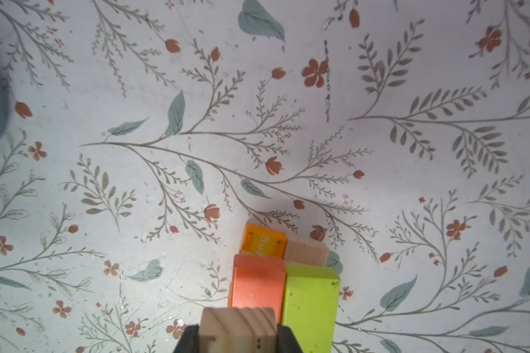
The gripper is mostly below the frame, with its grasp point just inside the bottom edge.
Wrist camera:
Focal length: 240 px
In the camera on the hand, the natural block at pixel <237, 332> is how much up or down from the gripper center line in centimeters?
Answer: Up 1.1 cm
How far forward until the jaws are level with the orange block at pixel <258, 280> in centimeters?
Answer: 4.0 cm
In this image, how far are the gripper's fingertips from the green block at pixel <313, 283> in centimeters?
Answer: 5.8 cm
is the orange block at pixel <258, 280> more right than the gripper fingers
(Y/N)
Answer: Y
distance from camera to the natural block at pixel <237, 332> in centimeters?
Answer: 8.5 cm
